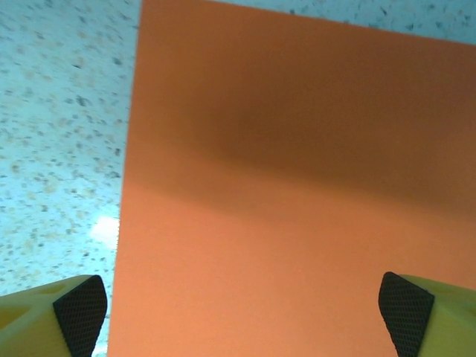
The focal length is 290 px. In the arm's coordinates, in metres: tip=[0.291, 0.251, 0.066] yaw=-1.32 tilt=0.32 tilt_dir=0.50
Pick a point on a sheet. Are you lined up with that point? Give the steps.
Sheet: pixel (297, 187)
Going straight down, the gripper lands at: (251, 234)
Offset right in the image ≈ 0.023 m
Offset up in the image ≈ 0.024 m
Image right, in the arm's axes = (cos(yaw), sin(yaw)) = (cos(-1.32), sin(-1.32)) = (0.248, -0.969)
Image up, in the arm's axes = (-sin(yaw), cos(yaw)) = (0.969, 0.248)
Move = offset right × image right + offset up × image up = 0.023 × (0.248, -0.969) + 0.024 × (0.969, 0.248) = (0.029, -0.016) m
Target = tip + move = (0.291, 0.251) + (0.029, -0.016) = (0.320, 0.235) m
Distance to move = √(0.029² + (-0.016)²) = 0.033 m
Lined up (within 0.02 m)? 0.033 ≥ 0.02, so no
